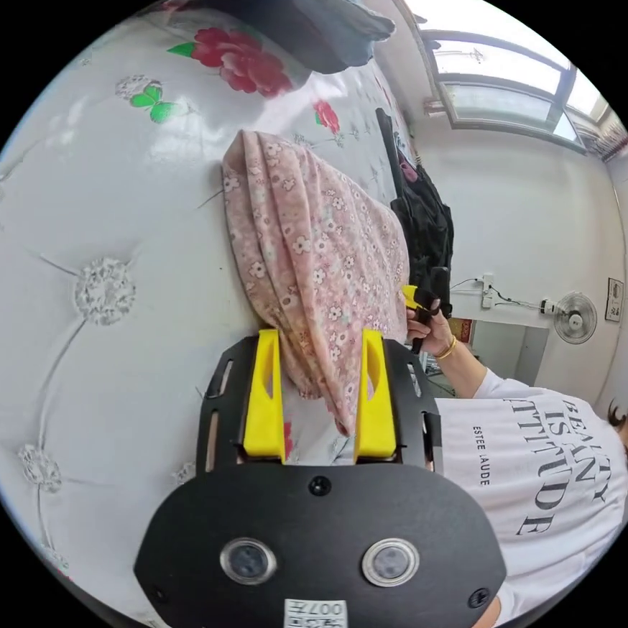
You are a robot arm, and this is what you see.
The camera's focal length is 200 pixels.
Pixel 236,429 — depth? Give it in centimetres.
6.4 centimetres
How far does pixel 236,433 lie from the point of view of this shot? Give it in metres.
0.063 metres
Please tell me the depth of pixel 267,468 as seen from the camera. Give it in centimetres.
4.7 centimetres
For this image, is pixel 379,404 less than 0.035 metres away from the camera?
no
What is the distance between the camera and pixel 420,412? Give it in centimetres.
6.9 centimetres
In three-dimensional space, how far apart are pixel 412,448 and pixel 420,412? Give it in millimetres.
18 millimetres
